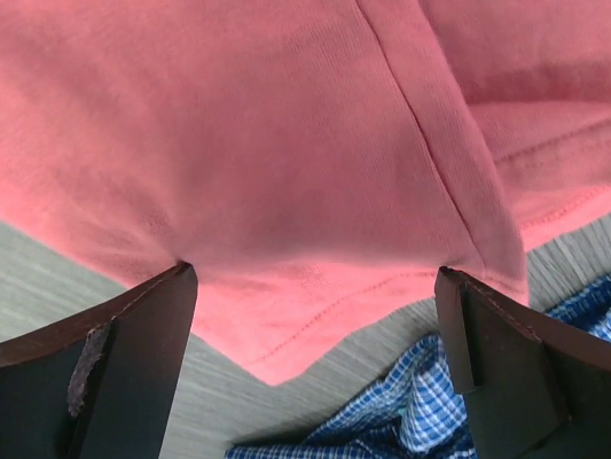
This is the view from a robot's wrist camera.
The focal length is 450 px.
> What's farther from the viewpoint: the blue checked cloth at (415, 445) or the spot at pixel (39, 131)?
It would be the blue checked cloth at (415, 445).
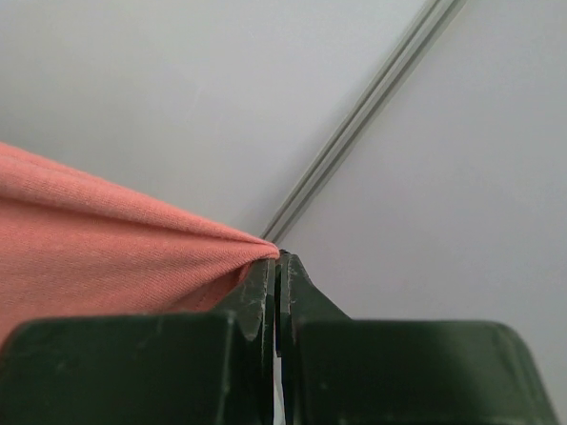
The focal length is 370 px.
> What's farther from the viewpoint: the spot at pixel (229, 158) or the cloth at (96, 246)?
It would be the spot at pixel (229, 158).
